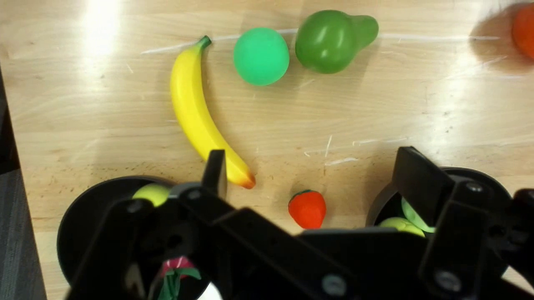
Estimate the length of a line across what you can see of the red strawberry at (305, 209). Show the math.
True size ~ 4.7 cm
Edge pixels: (288, 209), (326, 209)
Size in the image = 326 - 288 = 38 px
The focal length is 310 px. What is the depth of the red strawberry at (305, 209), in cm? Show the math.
Distance = focal length * true size / size in the image = 310 * 4.7 / 38 = 38.3 cm
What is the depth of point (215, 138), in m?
0.351
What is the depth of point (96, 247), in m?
0.083
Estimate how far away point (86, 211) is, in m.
0.356
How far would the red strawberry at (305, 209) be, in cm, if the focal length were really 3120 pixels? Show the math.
Distance = focal length * true size / size in the image = 3120 * 4.7 / 38 = 385.9 cm
